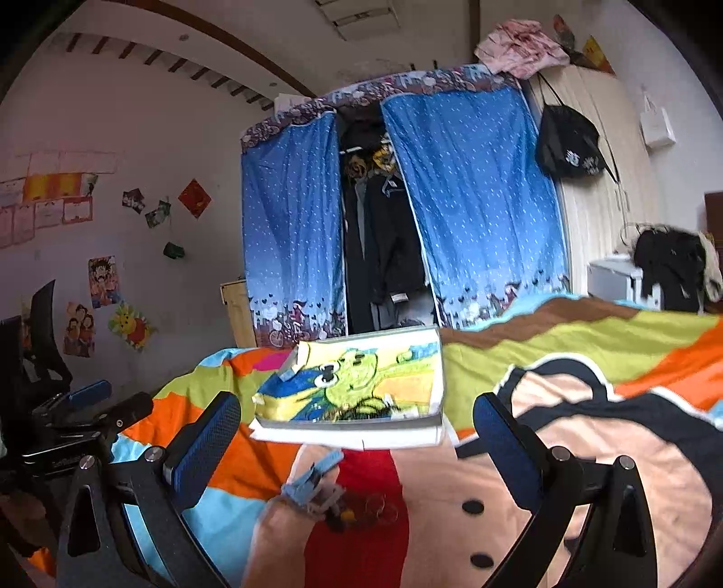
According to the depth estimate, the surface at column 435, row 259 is one hundred fifteen centimetres from the camera.
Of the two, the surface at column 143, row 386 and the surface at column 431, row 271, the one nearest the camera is the surface at column 431, row 271.
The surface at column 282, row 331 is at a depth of one hundred fifty-two centimetres.
